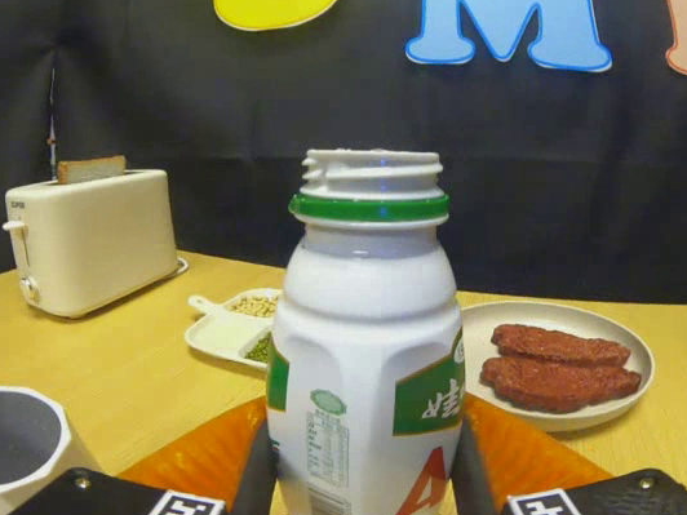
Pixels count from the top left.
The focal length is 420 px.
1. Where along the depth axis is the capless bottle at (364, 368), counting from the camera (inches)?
3.6 inches
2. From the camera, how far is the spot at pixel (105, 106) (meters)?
0.890 meters
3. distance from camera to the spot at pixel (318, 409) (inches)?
3.8 inches
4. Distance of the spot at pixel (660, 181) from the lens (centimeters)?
56.5 centimeters
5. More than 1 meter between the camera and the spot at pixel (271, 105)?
no
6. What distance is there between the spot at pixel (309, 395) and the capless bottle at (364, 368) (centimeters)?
1.8 centimeters
